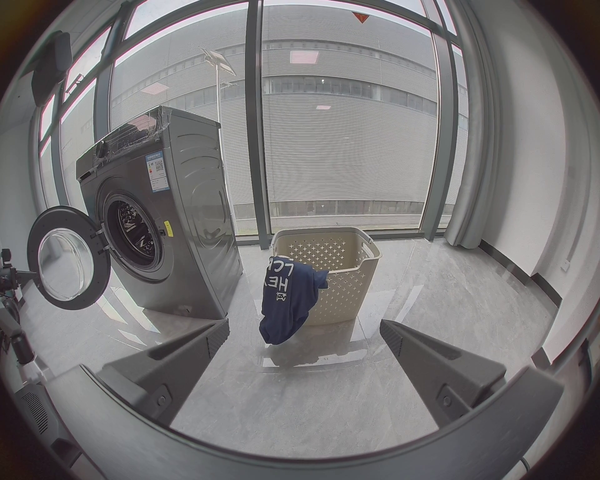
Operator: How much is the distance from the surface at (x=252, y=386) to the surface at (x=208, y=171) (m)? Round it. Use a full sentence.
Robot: As the crow flies, the surface at (x=252, y=386) to the surface at (x=208, y=171) is 0.82 m.
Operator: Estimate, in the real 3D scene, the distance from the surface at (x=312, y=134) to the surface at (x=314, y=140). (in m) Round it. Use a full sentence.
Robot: The actual distance between the surface at (x=312, y=134) and the surface at (x=314, y=140) is close to 0.04 m.
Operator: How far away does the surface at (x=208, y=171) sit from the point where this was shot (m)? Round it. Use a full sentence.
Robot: The depth of the surface at (x=208, y=171) is 0.57 m.
